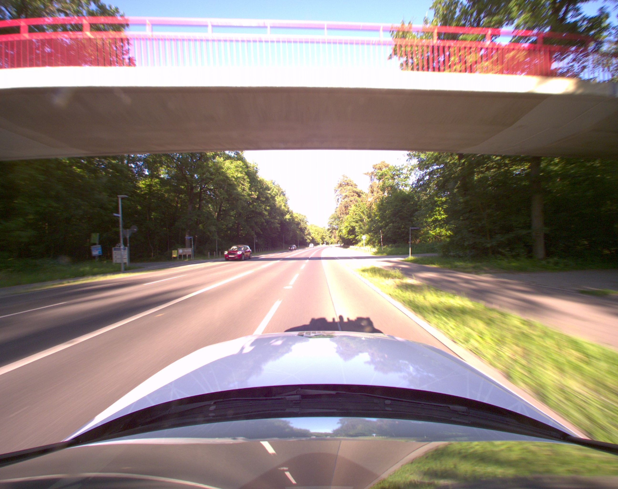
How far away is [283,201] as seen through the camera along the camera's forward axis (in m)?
64.3

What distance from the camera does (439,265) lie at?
14318 millimetres

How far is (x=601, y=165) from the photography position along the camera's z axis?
44.1ft

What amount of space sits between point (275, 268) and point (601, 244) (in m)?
17.7

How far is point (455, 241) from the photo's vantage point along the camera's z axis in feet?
54.8

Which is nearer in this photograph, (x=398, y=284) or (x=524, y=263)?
(x=398, y=284)

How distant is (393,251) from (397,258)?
8.87 meters

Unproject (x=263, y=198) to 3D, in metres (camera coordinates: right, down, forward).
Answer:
(-9.82, -8.68, 45.10)

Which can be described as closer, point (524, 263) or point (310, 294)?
point (310, 294)

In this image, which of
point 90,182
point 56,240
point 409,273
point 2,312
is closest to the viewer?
point 2,312

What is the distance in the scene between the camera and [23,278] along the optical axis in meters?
11.5

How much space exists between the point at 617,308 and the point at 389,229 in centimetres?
3454

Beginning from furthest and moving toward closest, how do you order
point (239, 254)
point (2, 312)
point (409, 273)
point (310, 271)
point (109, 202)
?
point (239, 254)
point (109, 202)
point (310, 271)
point (409, 273)
point (2, 312)

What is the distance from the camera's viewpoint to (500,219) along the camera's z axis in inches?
547

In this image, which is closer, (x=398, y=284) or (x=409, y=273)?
(x=398, y=284)

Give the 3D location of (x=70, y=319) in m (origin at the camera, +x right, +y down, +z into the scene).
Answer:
(-5.17, 1.60, 4.91)

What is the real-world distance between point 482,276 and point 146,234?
39.1 metres

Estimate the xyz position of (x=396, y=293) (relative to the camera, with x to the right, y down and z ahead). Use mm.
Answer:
(2542, 1506, 7037)

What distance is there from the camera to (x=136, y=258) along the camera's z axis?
102ft

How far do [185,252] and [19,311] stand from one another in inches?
966

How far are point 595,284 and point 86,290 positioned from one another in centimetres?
1712

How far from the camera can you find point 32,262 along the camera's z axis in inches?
600

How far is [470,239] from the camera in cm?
1348
